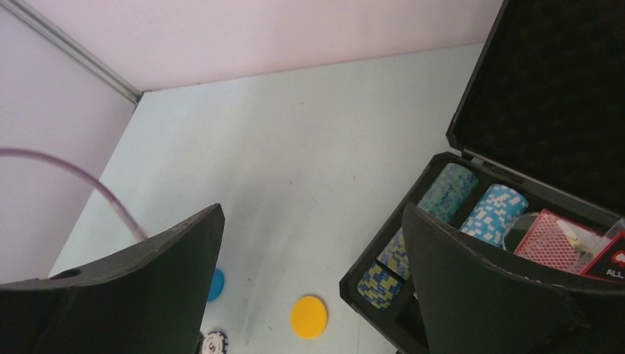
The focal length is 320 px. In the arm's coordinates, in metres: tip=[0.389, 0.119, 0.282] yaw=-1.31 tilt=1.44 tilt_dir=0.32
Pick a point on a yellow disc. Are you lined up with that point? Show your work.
Yellow disc: at (309, 313)
Spot straight below the gripper: (400, 293)
Error right in the image ~ -0.125 m
Error up in the image ~ -0.006 m
Image right, in the arm's axes = (cos(yaw), sin(yaw)) = (cos(-1.31), sin(-1.31)) = (0.258, -0.966)
Image up, in the arm's axes = (-sin(yaw), cos(yaw)) = (0.966, 0.258)
Move = error right * image right + error up * image up = -0.125 * (0.258, -0.966) + (-0.006) * (0.966, 0.258) = (-0.038, 0.119) m
Goal = tip + move = (0.389, 0.119) + (-0.038, 0.119) = (0.351, 0.238) m
Length of the move = sqrt((-0.038)**2 + 0.119**2) = 0.125 m
Lined up (within 0.02 m)? 0.125 >= 0.02, so no
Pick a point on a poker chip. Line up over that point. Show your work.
Poker chip: at (215, 339)
Spot straight below the gripper: (400, 293)
Error right in the image ~ -0.265 m
Error up in the image ~ -0.033 m
Image right, in the arm's axes = (cos(yaw), sin(yaw)) = (cos(-1.31), sin(-1.31)) = (0.258, -0.966)
Image up, in the arm's axes = (-sin(yaw), cos(yaw)) = (0.966, 0.258)
Move = error right * image right + error up * image up = -0.265 * (0.258, -0.966) + (-0.033) * (0.966, 0.258) = (-0.100, 0.247) m
Goal = tip + move = (0.389, 0.119) + (-0.100, 0.247) = (0.289, 0.366) m
Length of the move = sqrt((-0.100)**2 + 0.247**2) = 0.266 m
Lined up before moving (within 0.02 m)? 0.266 >= 0.02, so no
